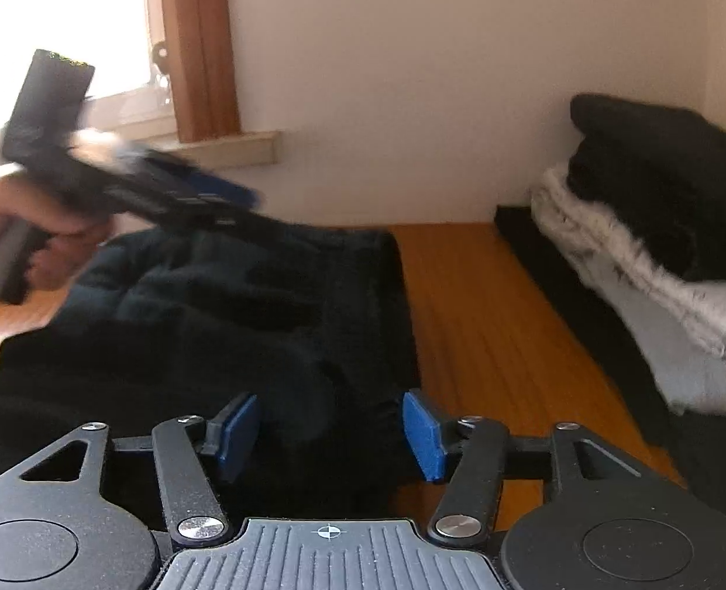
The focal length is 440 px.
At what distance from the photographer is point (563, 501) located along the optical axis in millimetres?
61

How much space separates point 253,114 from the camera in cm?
42.9

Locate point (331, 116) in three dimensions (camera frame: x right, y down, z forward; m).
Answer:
(-0.032, -0.196, 0.449)

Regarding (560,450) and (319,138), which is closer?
(560,450)

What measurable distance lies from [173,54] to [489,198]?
15.83 inches

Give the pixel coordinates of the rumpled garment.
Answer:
[205,349]

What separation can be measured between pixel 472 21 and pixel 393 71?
4.68 inches

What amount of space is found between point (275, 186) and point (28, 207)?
1.028ft

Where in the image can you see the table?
[474,314]

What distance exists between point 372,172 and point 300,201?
89mm

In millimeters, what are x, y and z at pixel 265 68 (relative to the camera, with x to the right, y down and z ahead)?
(-99, -240, 409)

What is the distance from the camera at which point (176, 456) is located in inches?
2.94

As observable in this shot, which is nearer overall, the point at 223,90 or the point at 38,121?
the point at 38,121

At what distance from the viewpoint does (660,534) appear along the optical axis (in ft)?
0.16

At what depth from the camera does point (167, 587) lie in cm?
4.1

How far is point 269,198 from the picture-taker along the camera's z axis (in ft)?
1.57

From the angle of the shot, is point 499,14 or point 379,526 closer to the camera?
point 379,526

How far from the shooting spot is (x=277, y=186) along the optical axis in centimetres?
47.3

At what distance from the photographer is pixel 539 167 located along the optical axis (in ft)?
1.64
